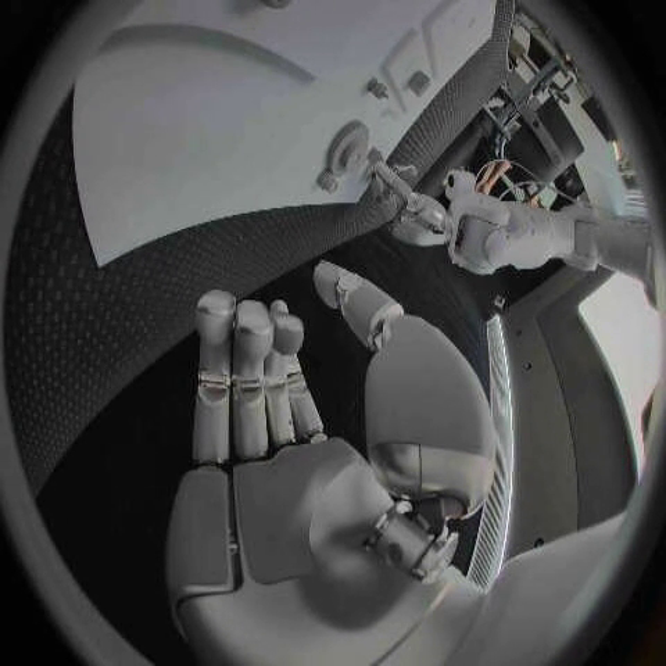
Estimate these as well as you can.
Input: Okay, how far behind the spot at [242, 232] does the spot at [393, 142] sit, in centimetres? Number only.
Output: 5.6
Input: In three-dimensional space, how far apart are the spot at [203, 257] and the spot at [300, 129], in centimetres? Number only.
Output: 12.4
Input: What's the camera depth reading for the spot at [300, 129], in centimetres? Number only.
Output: 11.7
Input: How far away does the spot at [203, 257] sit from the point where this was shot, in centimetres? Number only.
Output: 14.8
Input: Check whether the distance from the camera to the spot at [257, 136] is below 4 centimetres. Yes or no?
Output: no
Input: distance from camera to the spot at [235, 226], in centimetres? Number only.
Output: 15.5
